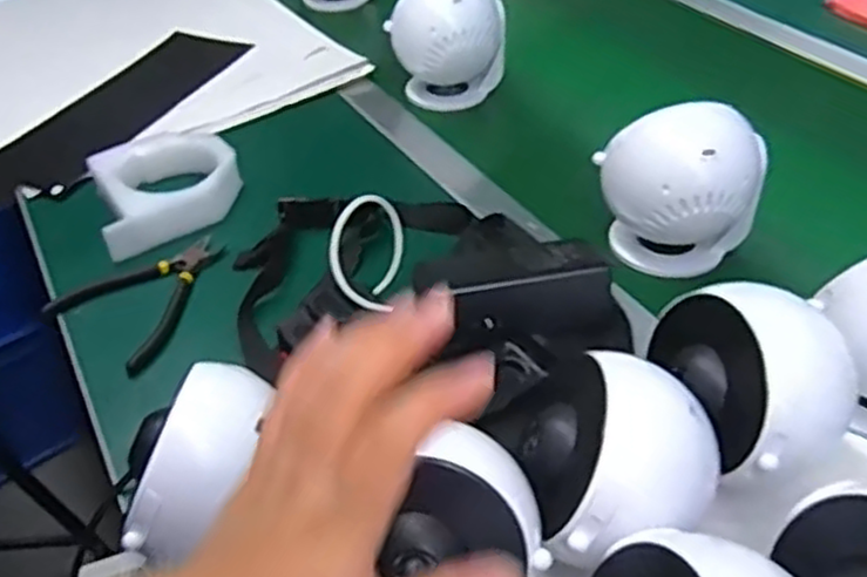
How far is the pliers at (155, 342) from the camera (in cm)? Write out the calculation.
Opposite edges: (212, 246), (126, 374)
Real span across the line of sight: about 12.2 cm
Span in pixels = sqrt((212 - 126)^2 + (374 - 246)^2) = 154 px
Focal length: about 830 px
Depth = focal length * real span / span in pixels = 830 * 12.2 / 154 = 65.8 cm
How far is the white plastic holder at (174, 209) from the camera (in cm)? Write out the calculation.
Opposite edges: (102, 229), (242, 182)
Real span across the line of sight: about 13.5 cm
Span in pixels = sqrt((242 - 102)^2 + (229 - 182)^2) = 148 px
Depth = focal length * real span / span in pixels = 830 * 13.5 / 148 = 75.7 cm
